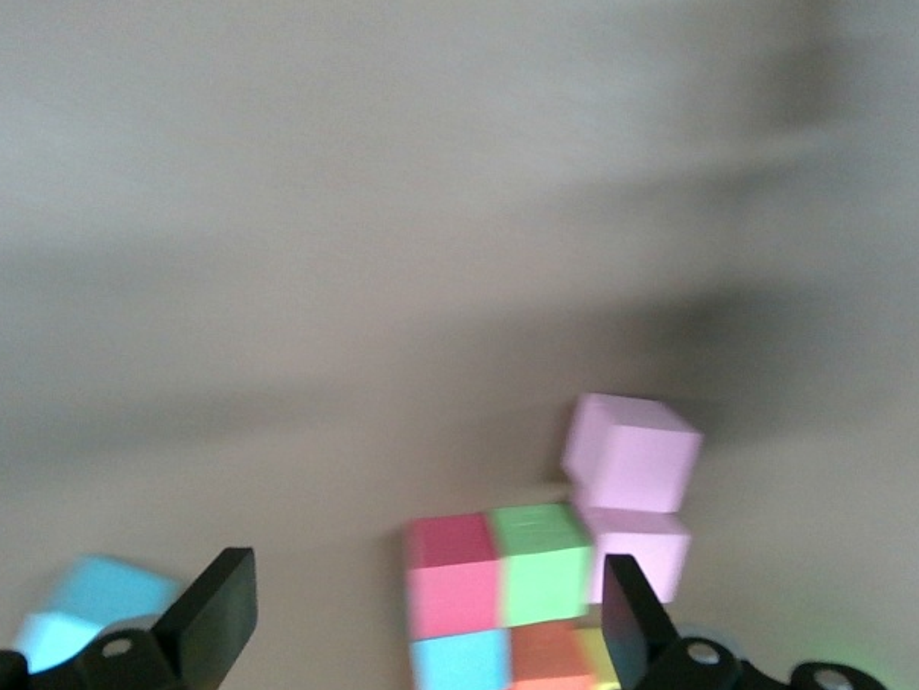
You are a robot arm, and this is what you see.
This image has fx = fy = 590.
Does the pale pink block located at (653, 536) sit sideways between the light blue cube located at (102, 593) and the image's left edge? No.
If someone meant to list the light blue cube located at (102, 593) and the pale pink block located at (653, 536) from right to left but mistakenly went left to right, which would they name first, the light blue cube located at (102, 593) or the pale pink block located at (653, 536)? The light blue cube.
